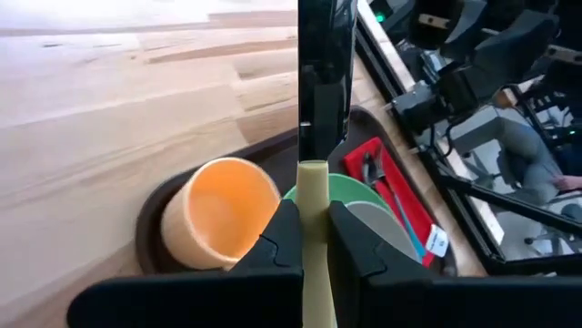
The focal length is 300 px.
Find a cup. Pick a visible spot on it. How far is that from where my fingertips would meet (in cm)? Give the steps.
Where the fingertips would meet: pixel (320, 218), depth ≈ 11.0 cm
Cup: pixel (219, 212), depth ≈ 28.5 cm
Ahead = object depth - fingertip depth = 28.5 - 11.0 = 17.5 cm
Right of the fingertips ≈ -8.1 cm
Down from the fingertips ≈ 2.6 cm
Total distance = √(ahead² + right² + down²) = √(17.5² + (-8.1)² + 2.6²) = 19.5 cm
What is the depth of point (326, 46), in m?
0.09
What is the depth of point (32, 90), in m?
0.27
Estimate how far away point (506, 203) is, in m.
0.55
